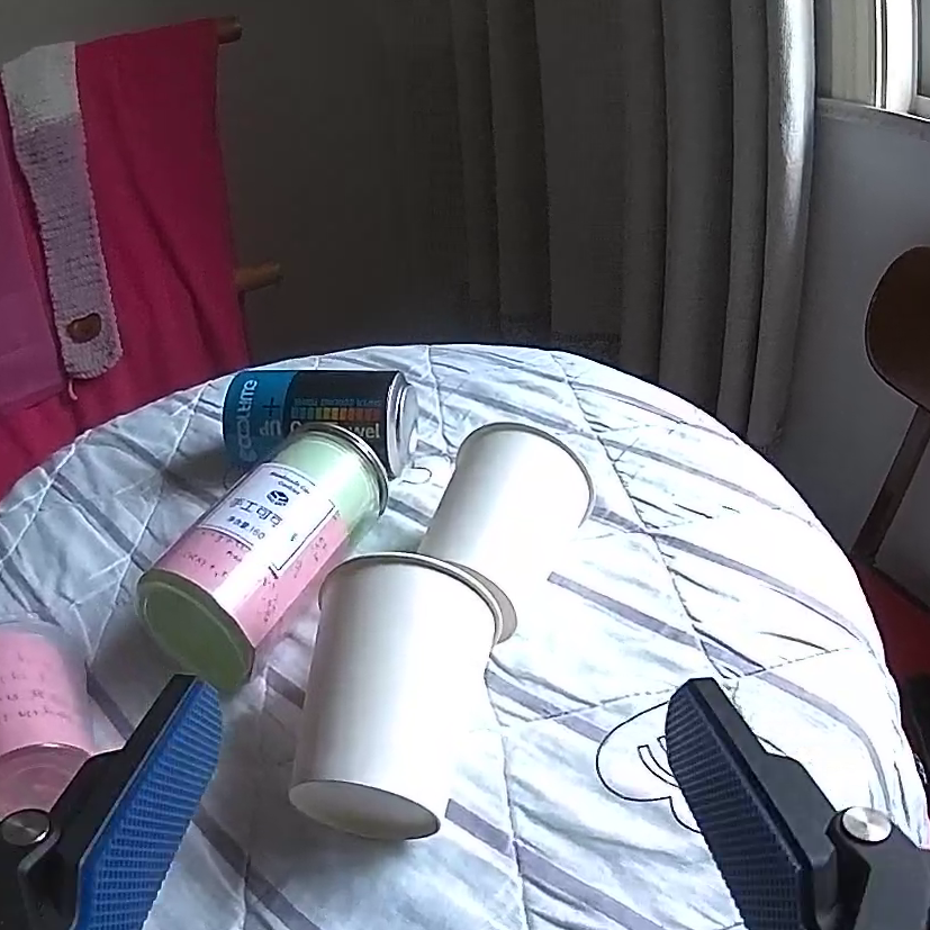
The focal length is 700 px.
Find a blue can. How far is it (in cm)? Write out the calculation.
Location: (269, 404)
Edges: (222, 418), (415, 424)
Size in pixels = √((415 - 222)² + (424 - 418)²) = 193 px
Physical size ≈ 11.9 cm
Distance from the camera = focal length · physical size / size in pixels = 700 · 11.9 / 193 = 43.2 cm
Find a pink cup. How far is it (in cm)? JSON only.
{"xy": [12, 678], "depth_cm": 23.5}
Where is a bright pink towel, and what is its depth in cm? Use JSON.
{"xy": [144, 84], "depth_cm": 90.5}
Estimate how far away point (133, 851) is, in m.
0.079
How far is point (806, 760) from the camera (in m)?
0.235
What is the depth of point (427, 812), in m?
0.207
